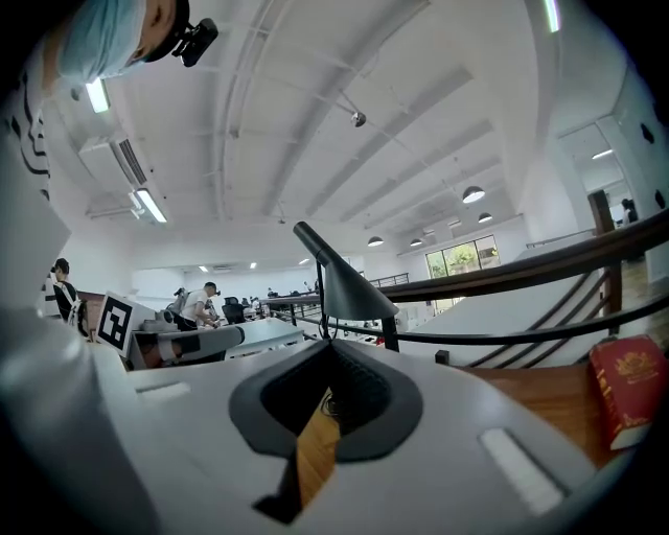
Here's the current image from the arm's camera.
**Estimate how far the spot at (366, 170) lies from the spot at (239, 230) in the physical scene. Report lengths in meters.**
3.994 m

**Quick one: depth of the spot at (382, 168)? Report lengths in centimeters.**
358.9 cm

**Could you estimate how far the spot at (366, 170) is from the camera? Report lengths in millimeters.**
3610 mm

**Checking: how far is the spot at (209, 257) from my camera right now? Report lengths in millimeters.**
4062 mm

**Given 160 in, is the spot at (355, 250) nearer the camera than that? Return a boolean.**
false

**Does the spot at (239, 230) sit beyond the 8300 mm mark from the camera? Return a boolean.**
false

